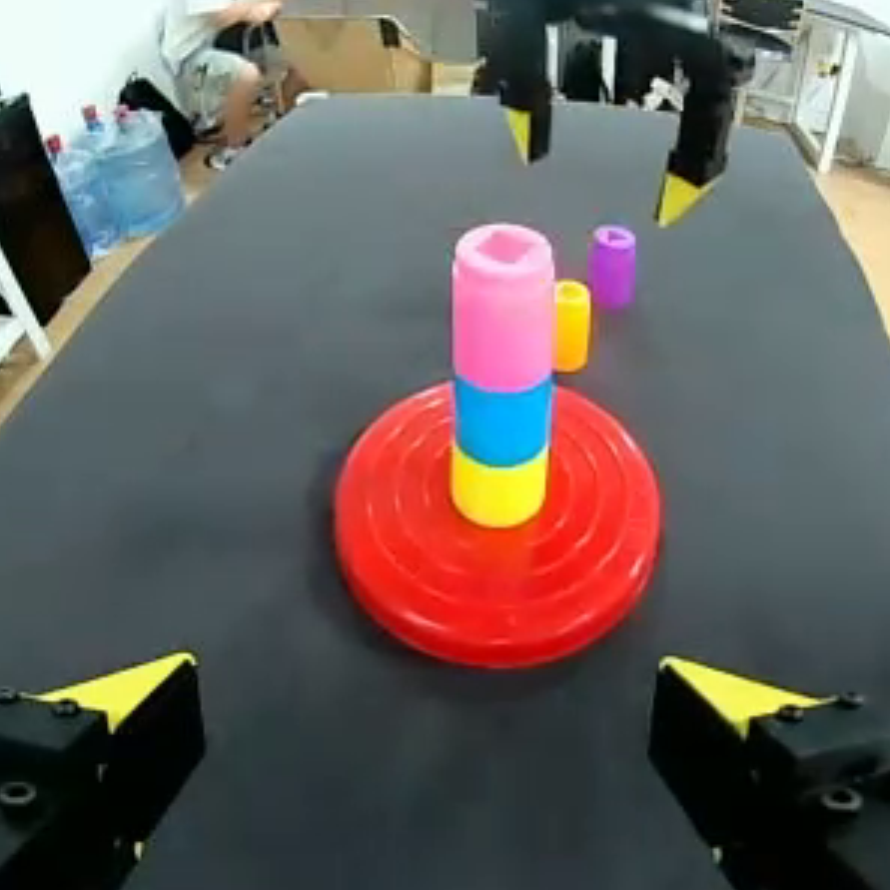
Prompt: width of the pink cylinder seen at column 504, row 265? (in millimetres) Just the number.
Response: 36

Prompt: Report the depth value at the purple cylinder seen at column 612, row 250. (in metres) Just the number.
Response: 0.413

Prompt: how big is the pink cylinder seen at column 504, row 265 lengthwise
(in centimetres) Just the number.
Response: 6.2

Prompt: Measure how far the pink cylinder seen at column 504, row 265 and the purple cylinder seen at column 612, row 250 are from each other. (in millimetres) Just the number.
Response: 240

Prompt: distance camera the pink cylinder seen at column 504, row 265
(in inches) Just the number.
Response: 8.2

